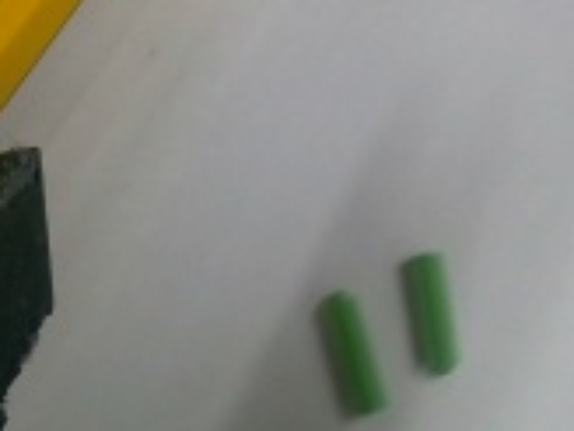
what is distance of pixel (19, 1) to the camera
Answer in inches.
6.2 in
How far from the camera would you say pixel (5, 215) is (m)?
0.084 m
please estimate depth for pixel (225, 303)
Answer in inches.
6.6 in
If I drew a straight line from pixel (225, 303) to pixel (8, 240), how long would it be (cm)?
8.7 cm
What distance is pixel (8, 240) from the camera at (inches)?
3.3 in
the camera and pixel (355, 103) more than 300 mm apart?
Nope
